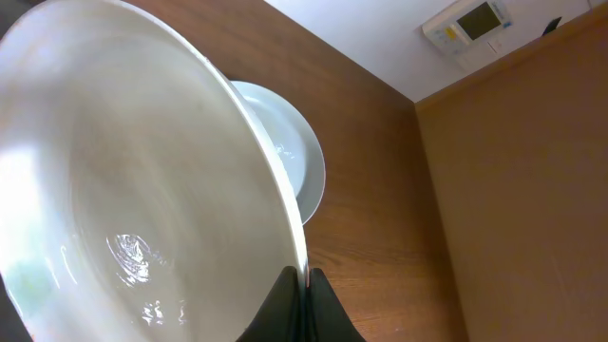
quick check: the white plate at (290, 132) left or right of the tool tip
Answer:
Left, no doubt.
How far forward of the tool tip is the white plate at (290, 132), along the tool axis in centimetres?
Answer:
33.1 centimetres.
